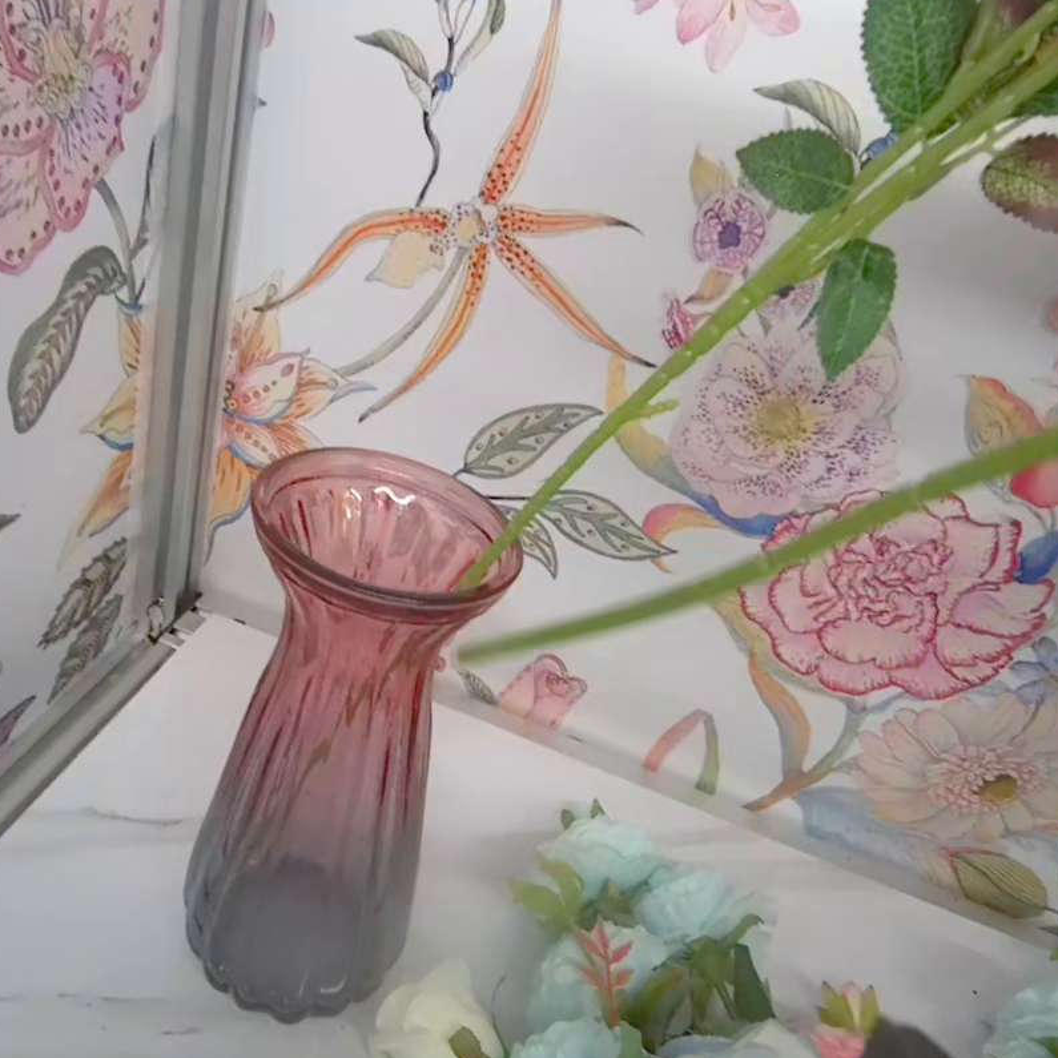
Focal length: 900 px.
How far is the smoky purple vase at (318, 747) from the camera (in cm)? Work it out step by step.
Physical size: about 22.5 cm
Edges: (238, 1003), (408, 461)
Size in pixels = sqrt((408 - 238)^2 + (1003 - 461)^2) = 568 px
Depth = focal length * physical size / size in pixels = 900 * 22.5 / 568 = 35.7 cm
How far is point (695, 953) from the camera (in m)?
0.396
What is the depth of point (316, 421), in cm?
58.2
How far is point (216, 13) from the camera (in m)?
0.468
